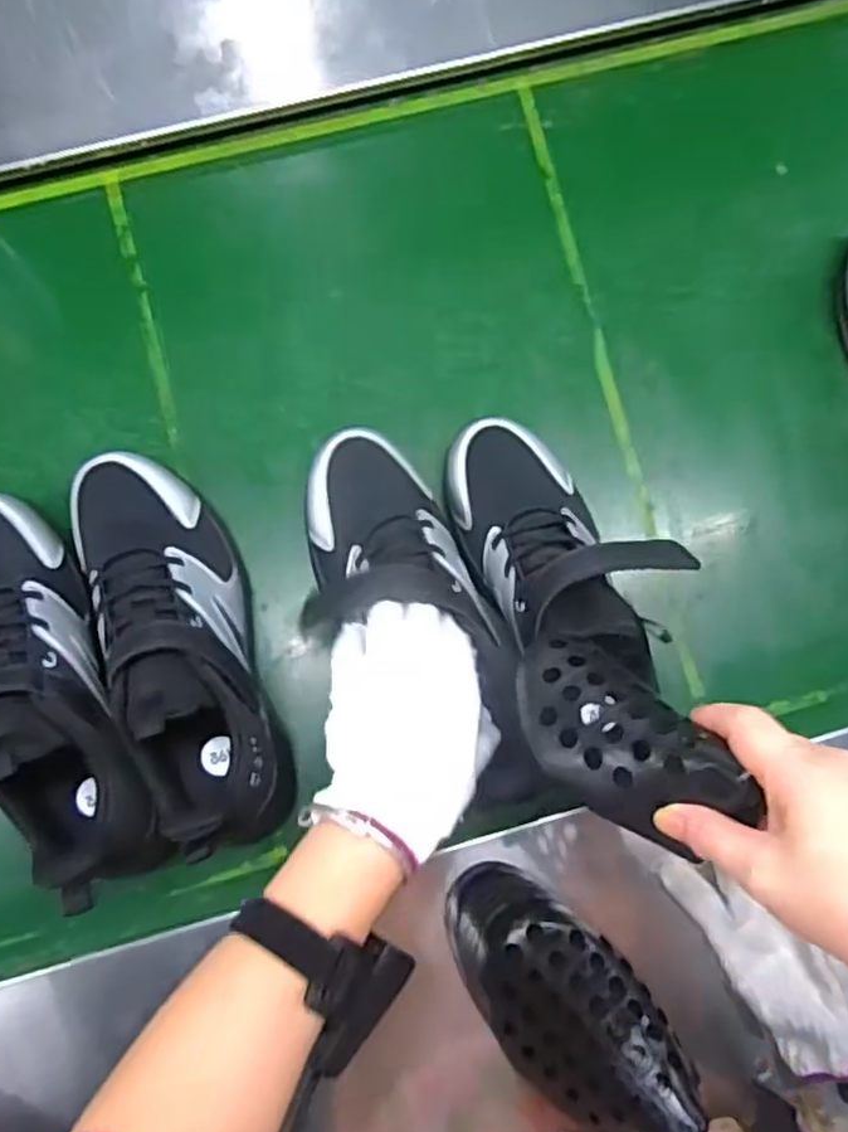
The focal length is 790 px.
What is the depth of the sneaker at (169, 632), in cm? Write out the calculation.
Opposite edges: (130, 453), (231, 847)
True size parallel to the image plane ≈ 28.2 cm
Size in pixels = √((231 - 130)² + (847 - 453)²) = 407 px
Depth = focal length · true size / size in pixels = 790 · 28.2 / 407 = 54.7 cm
